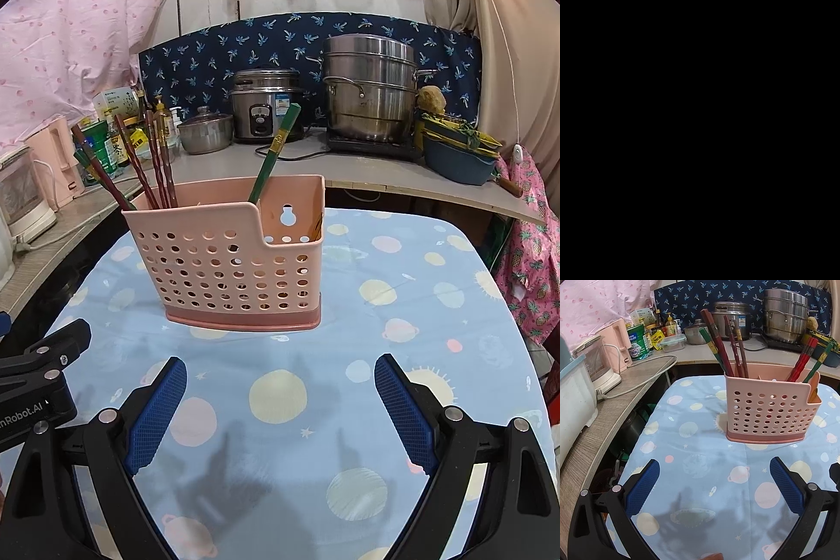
The distance between the lens and the blue planet-print cloth at (704, 474) is 23.8 cm.
Of the pink perforated utensil holder at (771, 410) and the steel steamer pot at (786, 317), the camera is closer to the pink perforated utensil holder.
Going straight from point (819, 362) to point (644, 387) covers 42.6 cm.
Point (815, 376) sits 18.5 cm from the camera.
Point (819, 362) lies at roughly 13.1 cm from the camera.
The depth of point (604, 380) is 41.4 cm.
The difference in camera distance, point (671, 310) minus point (644, 387), is 46.8 cm.
Of point (734, 508) and point (605, 410), the one in front from the camera's view is point (734, 508).
